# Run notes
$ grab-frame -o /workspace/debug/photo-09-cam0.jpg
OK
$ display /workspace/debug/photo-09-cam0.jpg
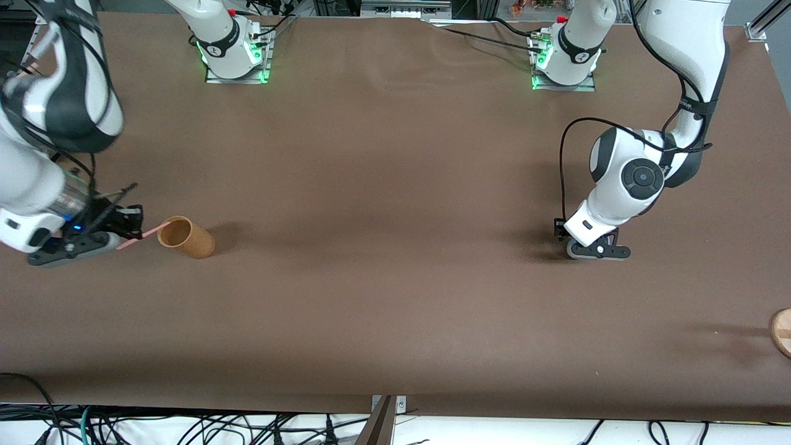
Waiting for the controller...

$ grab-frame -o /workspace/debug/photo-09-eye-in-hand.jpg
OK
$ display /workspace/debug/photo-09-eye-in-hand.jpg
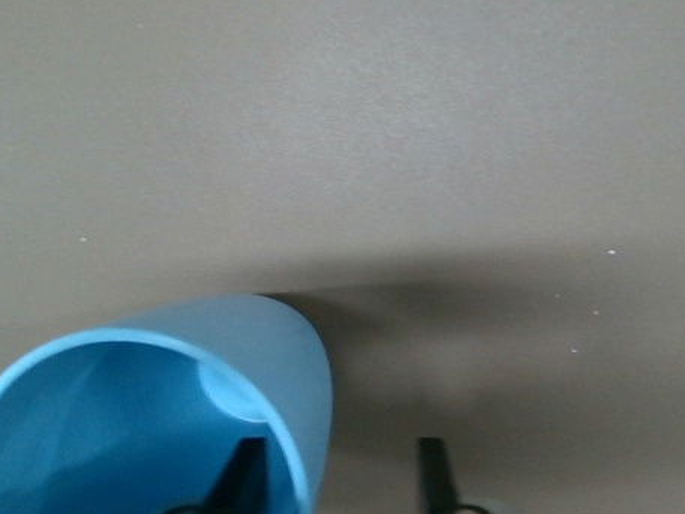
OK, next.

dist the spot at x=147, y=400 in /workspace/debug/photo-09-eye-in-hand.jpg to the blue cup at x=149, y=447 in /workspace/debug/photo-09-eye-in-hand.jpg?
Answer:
~13 millimeters
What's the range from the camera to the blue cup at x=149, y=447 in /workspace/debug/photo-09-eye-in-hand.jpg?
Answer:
Roughly 167 millimeters.
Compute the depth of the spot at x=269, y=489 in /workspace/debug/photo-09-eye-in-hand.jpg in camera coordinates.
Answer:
Around 155 millimeters.
